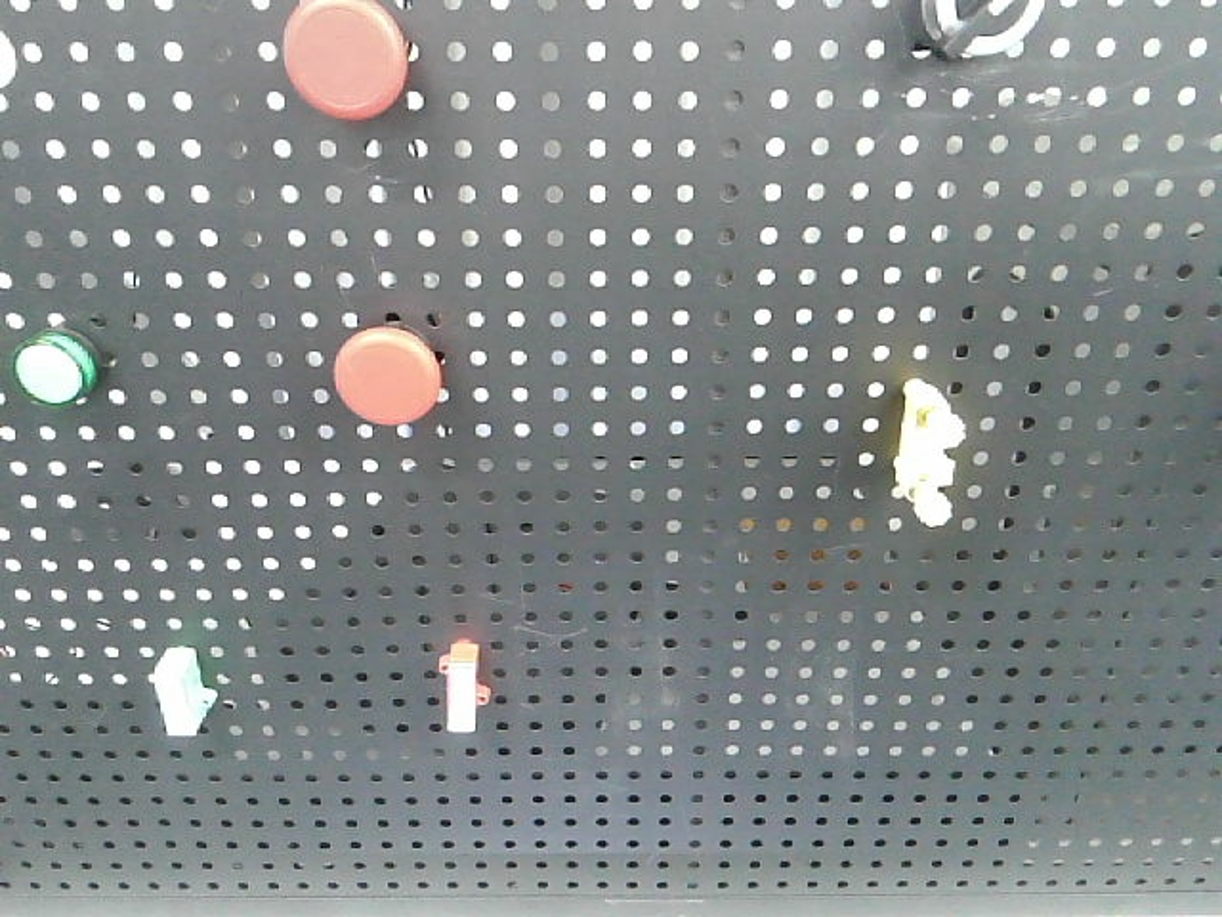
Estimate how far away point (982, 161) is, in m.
0.339
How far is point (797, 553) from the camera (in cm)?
40.8
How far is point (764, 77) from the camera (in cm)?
32.5
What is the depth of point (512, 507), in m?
0.398
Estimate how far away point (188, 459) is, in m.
0.388
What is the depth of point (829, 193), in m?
0.342
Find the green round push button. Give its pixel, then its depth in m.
(54, 367), 0.352 m
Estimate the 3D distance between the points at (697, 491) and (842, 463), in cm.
6.1
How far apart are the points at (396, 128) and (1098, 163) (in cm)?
25.2
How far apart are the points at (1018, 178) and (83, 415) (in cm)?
37.2
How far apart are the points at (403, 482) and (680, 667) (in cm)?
15.4
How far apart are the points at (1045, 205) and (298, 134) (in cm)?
27.1
